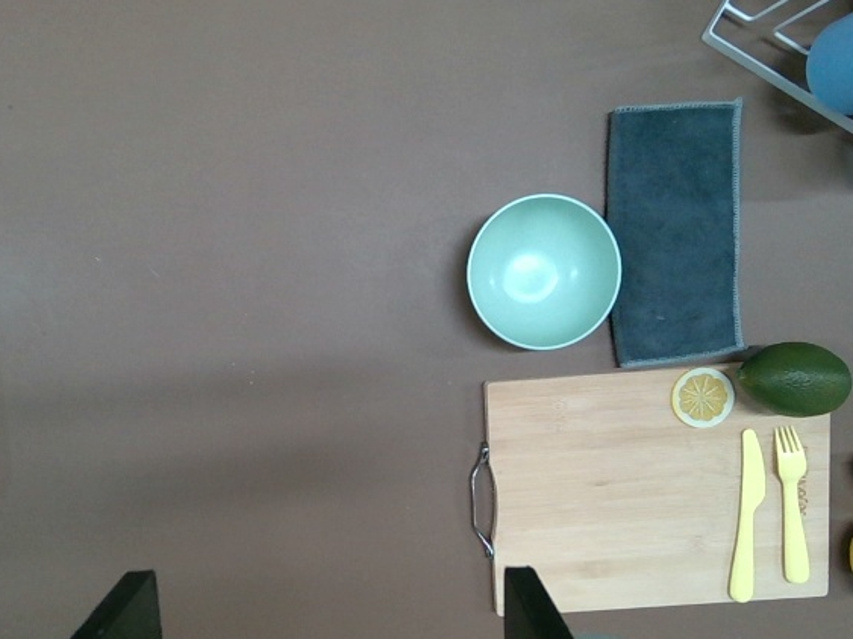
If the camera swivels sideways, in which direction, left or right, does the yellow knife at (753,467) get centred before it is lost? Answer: Right.
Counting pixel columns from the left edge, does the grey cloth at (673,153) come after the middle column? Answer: Yes.
